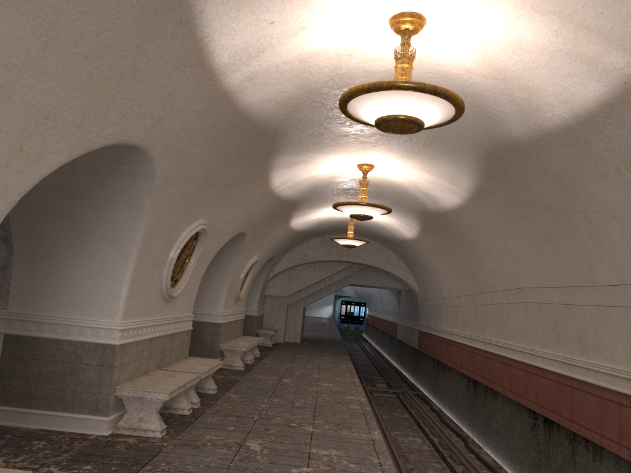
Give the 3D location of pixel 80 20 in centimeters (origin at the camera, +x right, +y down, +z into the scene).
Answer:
(-133, -122, 308)

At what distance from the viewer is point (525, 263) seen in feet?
27.5

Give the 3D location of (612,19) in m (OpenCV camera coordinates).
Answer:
(2.01, -1.47, 3.69)

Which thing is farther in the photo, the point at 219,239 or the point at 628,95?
the point at 219,239

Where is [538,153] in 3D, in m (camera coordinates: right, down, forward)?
(2.44, -0.91, 5.97)

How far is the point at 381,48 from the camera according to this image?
16.4 feet

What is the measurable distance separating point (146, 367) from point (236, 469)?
2473 millimetres

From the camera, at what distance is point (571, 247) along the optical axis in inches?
265

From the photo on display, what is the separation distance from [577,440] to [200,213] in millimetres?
5840

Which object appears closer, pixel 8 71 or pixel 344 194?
pixel 8 71

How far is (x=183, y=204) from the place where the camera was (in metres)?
6.68

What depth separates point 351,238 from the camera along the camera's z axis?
1351cm

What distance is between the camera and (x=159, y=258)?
6.89m

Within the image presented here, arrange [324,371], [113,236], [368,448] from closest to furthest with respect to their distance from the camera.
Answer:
[113,236] < [368,448] < [324,371]

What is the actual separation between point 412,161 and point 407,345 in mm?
14900

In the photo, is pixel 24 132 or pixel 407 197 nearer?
pixel 24 132

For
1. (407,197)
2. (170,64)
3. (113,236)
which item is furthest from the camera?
(407,197)

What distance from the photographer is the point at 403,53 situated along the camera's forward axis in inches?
173

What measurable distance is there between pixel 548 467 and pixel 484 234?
3.74 meters

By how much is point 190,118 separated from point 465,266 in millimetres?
8152

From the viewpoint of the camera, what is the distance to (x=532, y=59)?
4.57 metres

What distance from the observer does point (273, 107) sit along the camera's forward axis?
5.94 m

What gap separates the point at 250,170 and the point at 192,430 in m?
3.50
